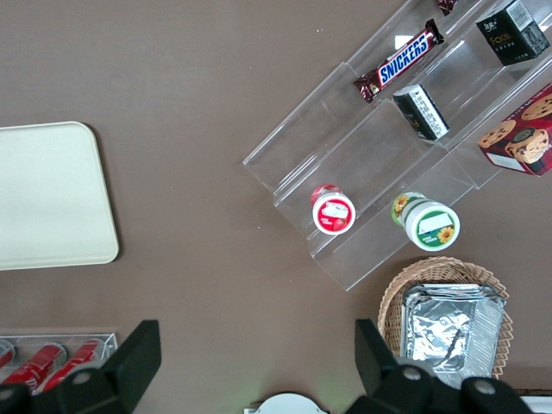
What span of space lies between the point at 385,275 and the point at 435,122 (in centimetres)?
31.4

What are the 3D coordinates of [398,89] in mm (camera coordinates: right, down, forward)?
(177, -174, 517)

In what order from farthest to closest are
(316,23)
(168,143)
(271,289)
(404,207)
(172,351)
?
(172,351) → (271,289) → (168,143) → (316,23) → (404,207)

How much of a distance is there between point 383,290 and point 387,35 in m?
0.433

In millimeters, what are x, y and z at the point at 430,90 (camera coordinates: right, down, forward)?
(235, -179, 541)

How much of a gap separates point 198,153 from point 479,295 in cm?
51.6

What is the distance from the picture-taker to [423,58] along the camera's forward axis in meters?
0.518

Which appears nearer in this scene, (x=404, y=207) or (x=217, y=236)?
(x=404, y=207)

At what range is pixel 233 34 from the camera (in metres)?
0.527

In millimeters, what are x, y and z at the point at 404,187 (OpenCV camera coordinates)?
(204, -28, 570)

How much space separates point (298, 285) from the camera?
636 millimetres

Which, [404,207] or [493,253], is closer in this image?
[404,207]

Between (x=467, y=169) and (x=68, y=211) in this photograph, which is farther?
(x=68, y=211)

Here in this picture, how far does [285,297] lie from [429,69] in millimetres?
454

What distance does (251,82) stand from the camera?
545 mm

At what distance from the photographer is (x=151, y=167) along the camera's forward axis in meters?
0.586

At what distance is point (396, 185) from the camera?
1.895 feet

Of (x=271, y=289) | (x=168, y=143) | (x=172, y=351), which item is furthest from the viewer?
(x=172, y=351)

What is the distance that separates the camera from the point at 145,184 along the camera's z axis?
594 mm

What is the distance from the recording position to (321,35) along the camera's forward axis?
525 mm

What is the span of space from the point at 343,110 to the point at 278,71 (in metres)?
0.122

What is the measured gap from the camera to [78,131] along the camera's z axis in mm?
569

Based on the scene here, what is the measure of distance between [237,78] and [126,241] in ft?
1.149
